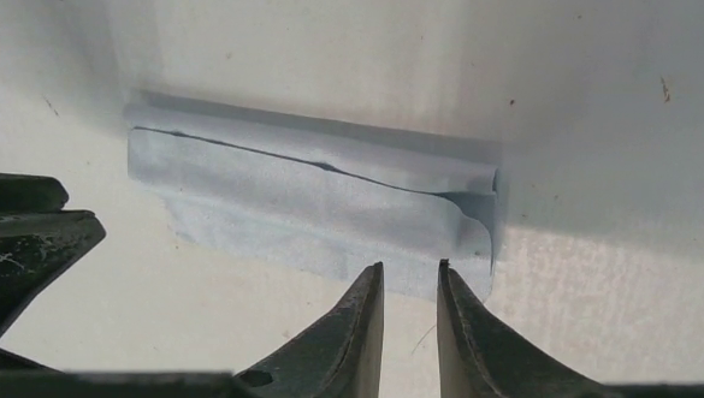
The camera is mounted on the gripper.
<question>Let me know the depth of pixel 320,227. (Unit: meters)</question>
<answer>The depth is 0.187 meters.</answer>
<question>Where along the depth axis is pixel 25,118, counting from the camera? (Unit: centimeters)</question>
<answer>Depth: 24.1 centimeters.</answer>
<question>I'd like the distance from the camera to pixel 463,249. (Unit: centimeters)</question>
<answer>Close to 16.7 centimeters.</answer>
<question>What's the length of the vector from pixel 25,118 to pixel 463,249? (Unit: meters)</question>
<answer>It's about 0.197 meters.</answer>
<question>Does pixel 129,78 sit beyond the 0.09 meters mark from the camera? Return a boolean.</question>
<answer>True</answer>
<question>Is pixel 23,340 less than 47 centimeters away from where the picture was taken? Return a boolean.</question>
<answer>True</answer>
